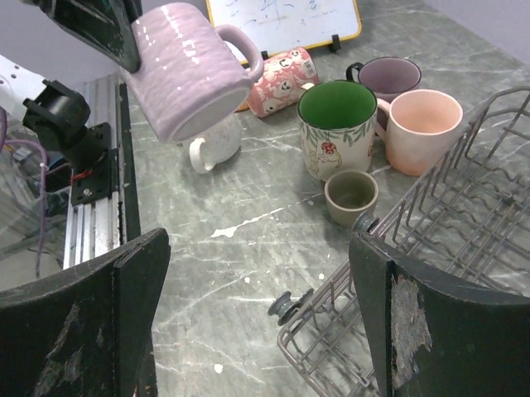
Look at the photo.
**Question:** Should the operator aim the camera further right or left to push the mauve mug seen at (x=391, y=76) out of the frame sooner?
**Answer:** left

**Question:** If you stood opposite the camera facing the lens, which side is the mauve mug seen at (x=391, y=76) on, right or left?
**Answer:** left

